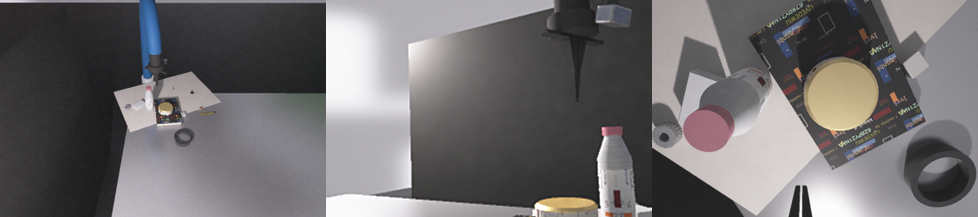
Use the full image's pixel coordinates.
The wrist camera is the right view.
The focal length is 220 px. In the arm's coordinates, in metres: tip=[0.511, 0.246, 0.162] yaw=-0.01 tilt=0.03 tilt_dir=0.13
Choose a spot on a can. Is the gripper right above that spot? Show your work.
Can: pixel (840, 93)
Going straight down, the gripper lands at: (799, 99)
Gap right in the image ~ 0.046 m
Gap up in the image ~ 0.017 m
Image right, in the arm's axes = (cos(yaw), sin(yaw)) = (cos(-0.01), sin(-0.01)) = (1.000, -0.010)
Image up, in the arm's axes = (-sin(yaw), cos(yaw)) = (0.010, 1.000)
Move = gap right * image right + gap up * image up = 0.046 * (1.000, -0.010) + 0.017 * (0.010, 1.000) = (0.046, 0.017) m
New position = tip + move = (0.511, 0.246) + (0.046, 0.017) = (0.557, 0.263) m
Length of the move = sqrt(0.046**2 + 0.017**2) = 0.049 m
Lined up (within 0.02 m)? 0.049 >= 0.02, so no
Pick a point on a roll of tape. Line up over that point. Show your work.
Roll of tape: pixel (948, 192)
Going straight down, the gripper lands at: (799, 99)
Gap right in the image ~ 0.237 m
Gap up in the image ~ -0.148 m
Image right, in the arm's axes = (cos(yaw), sin(yaw)) = (cos(-0.01), sin(-0.01)) = (1.000, -0.010)
Image up, in the arm's axes = (-sin(yaw), cos(yaw)) = (0.010, 1.000)
Move = gap right * image right + gap up * image up = 0.237 * (1.000, -0.010) + (-0.148) * (0.010, 1.000) = (0.236, -0.150) m
New position = tip + move = (0.511, 0.246) + (0.236, -0.150) = (0.747, 0.096) m
Length of the move = sqrt(0.236**2 + (-0.150)**2) = 0.280 m
Lined up before moving (within 0.02 m)? 0.280 >= 0.02, so no
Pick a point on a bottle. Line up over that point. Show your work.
Bottle: pixel (728, 109)
Going straight down, the gripper lands at: (799, 99)
Gap right in the image ~ -0.053 m
Gap up in the image ~ 0.023 m (measured in the arm's xy plane; from this camera angle, the point appears below the landing spot)
Image right, in the arm's axes = (cos(yaw), sin(yaw)) = (cos(-0.01), sin(-0.01)) = (1.000, -0.010)
Image up, in the arm's axes = (-sin(yaw), cos(yaw)) = (0.010, 1.000)
Move = gap right * image right + gap up * image up = -0.053 * (1.000, -0.010) + 0.023 * (0.010, 1.000) = (-0.053, 0.024) m
New position = tip + move = (0.511, 0.246) + (-0.053, 0.024) = (0.458, 0.270) m
Length of the move = sqrt((-0.053)**2 + 0.024**2) = 0.058 m
Lined up before moving (within 0.02 m)? 0.058 >= 0.02, so no
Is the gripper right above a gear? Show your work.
Gear: pixel (663, 137)
Going straight down, the gripper lands at: (799, 99)
Gap right in the image ~ -0.187 m
Gap up in the image ~ -0.062 m
Image right, in the arm's axes = (cos(yaw), sin(yaw)) = (cos(-0.01), sin(-0.01)) = (1.000, -0.010)
Image up, in the arm's axes = (-sin(yaw), cos(yaw)) = (0.010, 1.000)
Move = gap right * image right + gap up * image up = -0.187 * (1.000, -0.010) + (-0.062) * (0.010, 1.000) = (-0.188, -0.060) m
New position = tip + move = (0.511, 0.246) + (-0.188, -0.060) = (0.323, 0.186) m
Length of the move = sqrt((-0.188)**2 + (-0.060)**2) = 0.197 m
Lined up (within 0.02 m)? 0.197 >= 0.02, so no
